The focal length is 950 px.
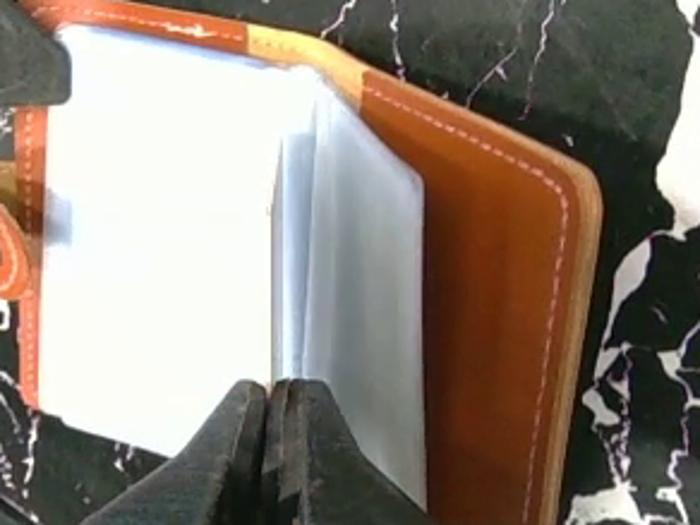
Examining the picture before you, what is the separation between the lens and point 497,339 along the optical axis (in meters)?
0.167

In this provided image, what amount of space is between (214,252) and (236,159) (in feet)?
0.067

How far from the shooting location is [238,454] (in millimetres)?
110

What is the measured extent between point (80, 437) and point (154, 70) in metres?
0.118

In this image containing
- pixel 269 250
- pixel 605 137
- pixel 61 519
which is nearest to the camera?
pixel 605 137

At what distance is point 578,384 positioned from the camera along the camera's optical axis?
0.177 metres

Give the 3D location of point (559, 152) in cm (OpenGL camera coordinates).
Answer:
(3.6, 1.9, -16.6)

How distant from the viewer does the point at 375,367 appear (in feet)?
0.560

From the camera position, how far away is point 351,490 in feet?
0.316

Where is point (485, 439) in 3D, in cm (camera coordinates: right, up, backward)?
(2.5, -3.3, -17.5)

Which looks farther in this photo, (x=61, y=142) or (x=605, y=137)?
(x=61, y=142)

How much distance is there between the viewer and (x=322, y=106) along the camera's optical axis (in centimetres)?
17.6

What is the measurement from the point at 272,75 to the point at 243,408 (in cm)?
7.5

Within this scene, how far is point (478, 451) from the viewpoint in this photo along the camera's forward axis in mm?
177

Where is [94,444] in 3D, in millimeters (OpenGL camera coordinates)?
(-71, -51, -259)

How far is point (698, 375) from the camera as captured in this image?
0.165m

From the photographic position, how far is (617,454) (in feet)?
0.582

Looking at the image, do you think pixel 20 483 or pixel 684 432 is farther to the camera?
pixel 20 483

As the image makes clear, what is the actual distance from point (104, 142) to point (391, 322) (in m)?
0.078

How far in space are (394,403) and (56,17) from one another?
112 mm

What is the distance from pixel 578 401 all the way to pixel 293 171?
0.069 meters

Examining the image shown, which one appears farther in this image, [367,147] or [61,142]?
[61,142]

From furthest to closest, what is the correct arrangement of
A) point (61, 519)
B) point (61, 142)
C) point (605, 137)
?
point (61, 519) → point (61, 142) → point (605, 137)
